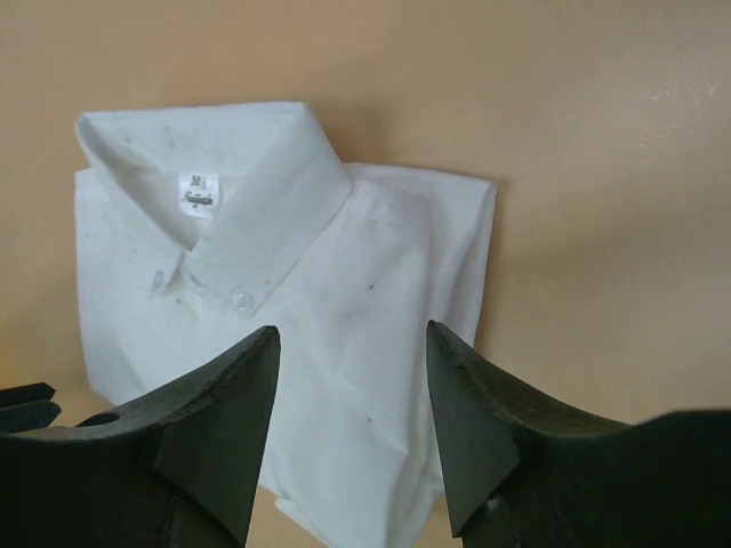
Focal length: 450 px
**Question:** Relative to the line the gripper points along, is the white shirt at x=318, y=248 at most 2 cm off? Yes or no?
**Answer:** no

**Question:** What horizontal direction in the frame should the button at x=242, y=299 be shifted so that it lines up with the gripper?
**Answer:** right

